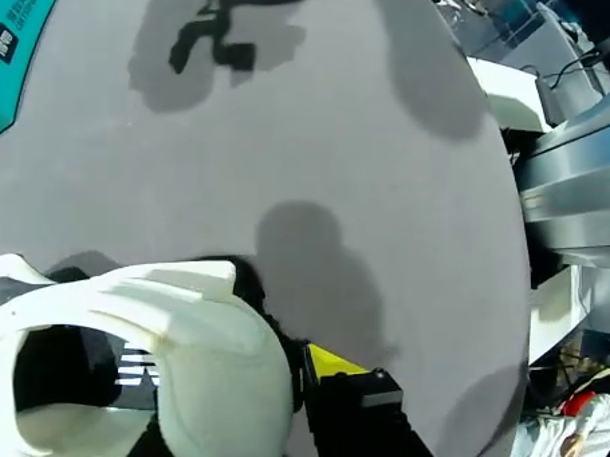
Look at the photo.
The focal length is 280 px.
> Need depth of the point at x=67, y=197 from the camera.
about 0.208 metres
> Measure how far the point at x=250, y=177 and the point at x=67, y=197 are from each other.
about 0.191 metres
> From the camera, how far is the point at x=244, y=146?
about 0.238 metres
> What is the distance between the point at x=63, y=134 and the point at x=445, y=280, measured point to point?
about 0.430 metres
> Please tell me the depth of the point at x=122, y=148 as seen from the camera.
about 0.222 metres
